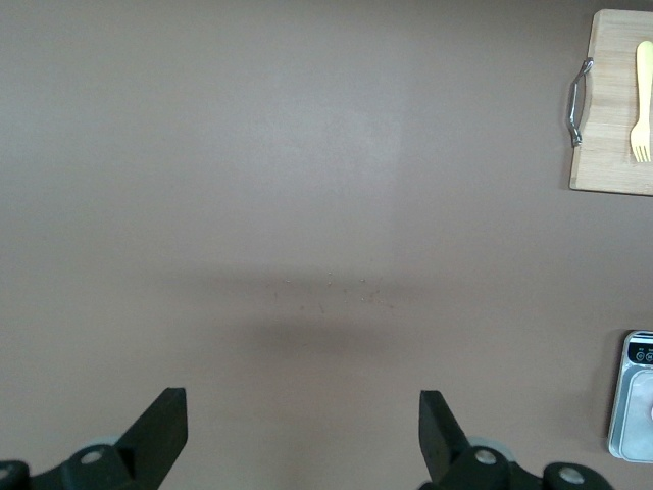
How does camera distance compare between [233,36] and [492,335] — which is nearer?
[233,36]

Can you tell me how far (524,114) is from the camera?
1.815 feet

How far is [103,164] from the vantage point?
1.823ft

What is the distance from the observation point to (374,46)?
0.539m

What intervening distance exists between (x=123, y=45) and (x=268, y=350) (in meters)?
0.474

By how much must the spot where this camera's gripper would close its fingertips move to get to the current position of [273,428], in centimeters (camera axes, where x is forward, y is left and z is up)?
(44.6, 7.6, -21.5)

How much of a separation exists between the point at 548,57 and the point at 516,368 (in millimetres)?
452

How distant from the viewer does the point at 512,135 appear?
1.827 ft

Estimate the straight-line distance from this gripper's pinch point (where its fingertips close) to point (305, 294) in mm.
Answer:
421

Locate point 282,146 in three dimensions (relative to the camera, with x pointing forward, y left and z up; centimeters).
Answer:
(55.5, 6.7, 14.5)

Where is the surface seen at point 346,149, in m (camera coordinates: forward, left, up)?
(0.557, -0.024, 0.141)

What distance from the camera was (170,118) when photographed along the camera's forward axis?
548 millimetres

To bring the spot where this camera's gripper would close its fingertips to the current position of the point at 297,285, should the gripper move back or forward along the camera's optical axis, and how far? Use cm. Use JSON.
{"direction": "forward", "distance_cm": 41.8}

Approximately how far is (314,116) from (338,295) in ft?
0.844

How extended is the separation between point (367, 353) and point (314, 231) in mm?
201

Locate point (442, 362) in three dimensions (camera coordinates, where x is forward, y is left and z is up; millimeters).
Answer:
(600, -171, -172)

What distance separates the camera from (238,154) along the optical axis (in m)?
0.556

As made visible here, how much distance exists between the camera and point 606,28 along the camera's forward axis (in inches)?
21.16

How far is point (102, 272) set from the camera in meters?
0.576

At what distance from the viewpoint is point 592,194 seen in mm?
569

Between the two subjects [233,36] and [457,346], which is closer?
[233,36]

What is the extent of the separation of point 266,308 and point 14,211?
0.387m

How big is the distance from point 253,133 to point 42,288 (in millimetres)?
387

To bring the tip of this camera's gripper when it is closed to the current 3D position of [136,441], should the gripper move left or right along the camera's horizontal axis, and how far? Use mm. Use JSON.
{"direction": "left", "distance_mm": 46}

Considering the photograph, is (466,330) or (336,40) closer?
(336,40)
